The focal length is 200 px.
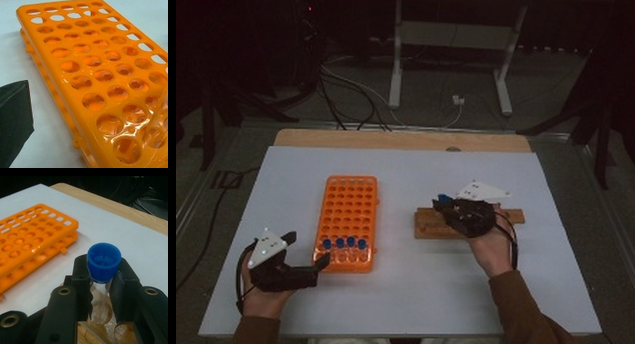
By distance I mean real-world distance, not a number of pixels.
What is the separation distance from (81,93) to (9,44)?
168 mm

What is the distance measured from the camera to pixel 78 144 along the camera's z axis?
0.158 metres

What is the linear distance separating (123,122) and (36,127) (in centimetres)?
8.9

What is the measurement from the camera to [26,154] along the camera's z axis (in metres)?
0.173

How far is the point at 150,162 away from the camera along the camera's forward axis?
12.1 cm

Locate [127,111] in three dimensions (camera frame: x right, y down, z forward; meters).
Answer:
(0.034, 0.021, 0.153)

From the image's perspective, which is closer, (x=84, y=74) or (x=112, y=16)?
(x=84, y=74)

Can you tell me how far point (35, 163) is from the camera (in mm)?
167

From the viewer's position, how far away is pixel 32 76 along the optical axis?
23.8 cm

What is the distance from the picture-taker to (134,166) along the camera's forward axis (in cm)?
11.9

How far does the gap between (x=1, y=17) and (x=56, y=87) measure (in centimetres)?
21.9

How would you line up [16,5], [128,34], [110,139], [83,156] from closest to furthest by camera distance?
[110,139]
[83,156]
[128,34]
[16,5]

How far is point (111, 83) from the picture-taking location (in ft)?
0.553

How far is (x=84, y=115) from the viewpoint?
5.65 inches

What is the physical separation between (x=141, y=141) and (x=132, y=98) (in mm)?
38

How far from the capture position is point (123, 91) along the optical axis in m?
0.165

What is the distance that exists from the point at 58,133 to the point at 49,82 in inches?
2.01

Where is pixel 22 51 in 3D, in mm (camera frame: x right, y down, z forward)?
(-80, -43, 271)

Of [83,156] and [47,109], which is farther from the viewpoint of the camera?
[47,109]

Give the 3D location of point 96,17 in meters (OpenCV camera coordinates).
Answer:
(0.017, -0.085, 0.250)

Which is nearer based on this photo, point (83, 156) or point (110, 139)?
point (110, 139)

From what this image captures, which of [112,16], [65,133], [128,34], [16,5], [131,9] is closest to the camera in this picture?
[65,133]

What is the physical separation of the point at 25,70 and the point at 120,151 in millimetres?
159
